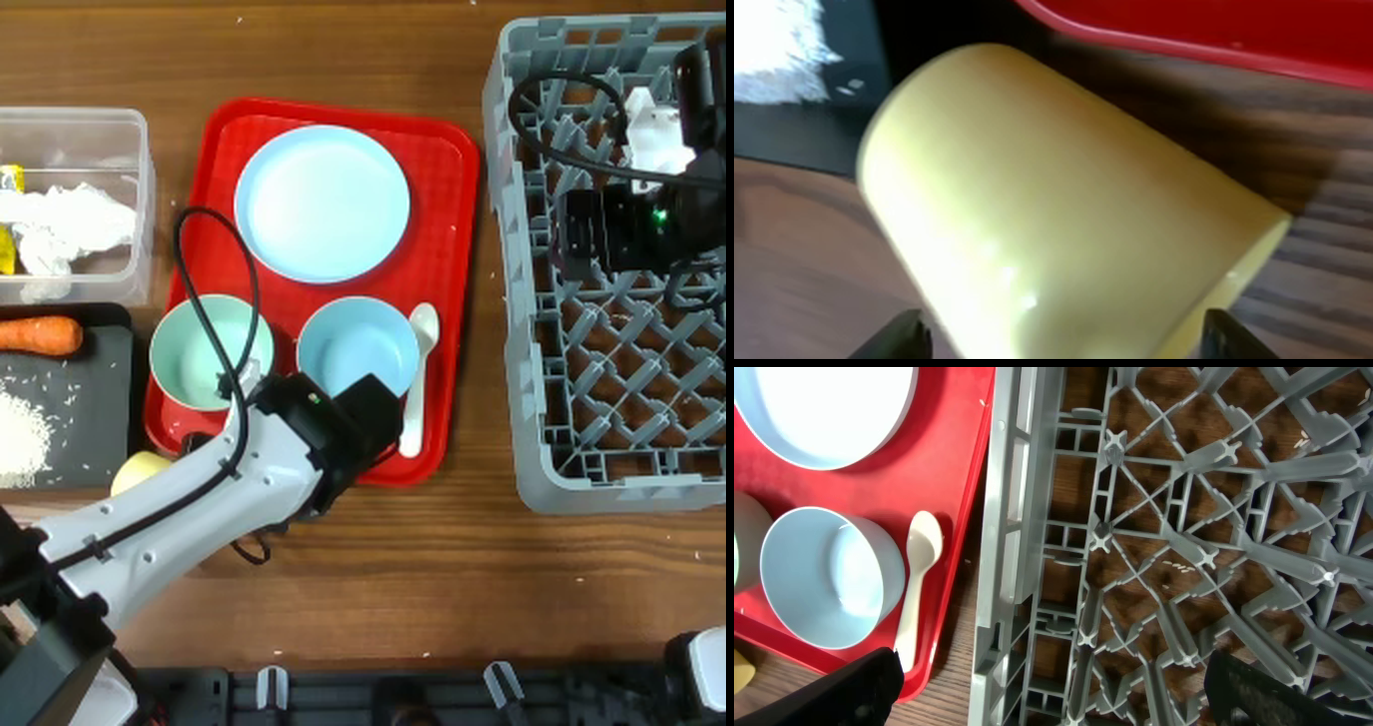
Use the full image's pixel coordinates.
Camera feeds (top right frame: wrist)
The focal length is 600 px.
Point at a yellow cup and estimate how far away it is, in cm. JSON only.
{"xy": [1053, 247], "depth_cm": 10.9}
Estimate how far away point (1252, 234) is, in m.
0.109
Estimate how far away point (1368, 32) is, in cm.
11.2
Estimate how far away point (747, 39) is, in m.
0.254
